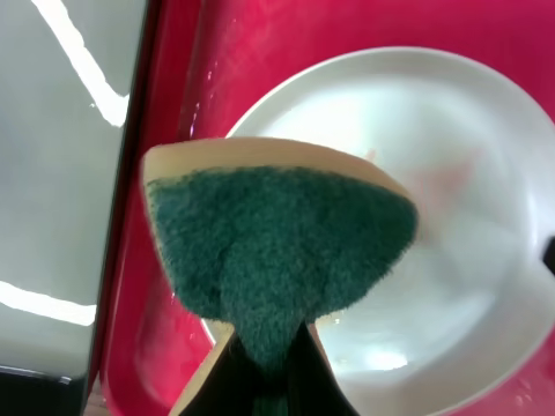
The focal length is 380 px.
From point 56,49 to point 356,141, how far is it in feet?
0.48

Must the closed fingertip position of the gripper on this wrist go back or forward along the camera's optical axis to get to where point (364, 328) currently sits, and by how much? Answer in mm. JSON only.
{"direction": "forward", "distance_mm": 110}

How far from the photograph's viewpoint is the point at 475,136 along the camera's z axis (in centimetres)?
18.6

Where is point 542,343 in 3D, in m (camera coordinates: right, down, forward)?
(0.150, 0.077, 0.211)

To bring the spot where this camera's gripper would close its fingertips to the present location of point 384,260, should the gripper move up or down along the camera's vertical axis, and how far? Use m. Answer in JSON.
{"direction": "up", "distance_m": 0.022}

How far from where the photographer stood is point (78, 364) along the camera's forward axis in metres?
0.20

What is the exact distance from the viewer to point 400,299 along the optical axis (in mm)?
202

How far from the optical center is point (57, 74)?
0.17m

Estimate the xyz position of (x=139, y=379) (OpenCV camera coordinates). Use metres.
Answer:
(-0.077, 0.095, 0.206)

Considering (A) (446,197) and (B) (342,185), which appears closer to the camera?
(B) (342,185)

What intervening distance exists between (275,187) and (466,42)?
0.515ft

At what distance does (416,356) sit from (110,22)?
0.759 ft

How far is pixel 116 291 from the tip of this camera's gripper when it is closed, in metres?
0.12

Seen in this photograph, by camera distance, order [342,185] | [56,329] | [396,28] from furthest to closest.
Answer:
[56,329] > [396,28] > [342,185]

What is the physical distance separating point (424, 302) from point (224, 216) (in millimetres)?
166

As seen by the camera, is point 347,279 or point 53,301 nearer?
point 347,279

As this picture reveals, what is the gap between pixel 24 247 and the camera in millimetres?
188

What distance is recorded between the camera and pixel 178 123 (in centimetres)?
17.9

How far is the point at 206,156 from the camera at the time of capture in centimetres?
7.8

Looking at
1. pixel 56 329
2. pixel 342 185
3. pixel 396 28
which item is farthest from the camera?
pixel 56 329

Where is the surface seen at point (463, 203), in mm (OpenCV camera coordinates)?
(95, -2, 193)

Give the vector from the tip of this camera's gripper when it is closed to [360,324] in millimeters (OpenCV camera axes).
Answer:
(47, 29, 110)

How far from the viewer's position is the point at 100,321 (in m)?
0.19

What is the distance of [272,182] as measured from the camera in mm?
73

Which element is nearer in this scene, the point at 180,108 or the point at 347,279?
the point at 347,279

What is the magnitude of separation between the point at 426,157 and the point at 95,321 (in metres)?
0.19

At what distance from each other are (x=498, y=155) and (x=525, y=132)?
0.02 metres
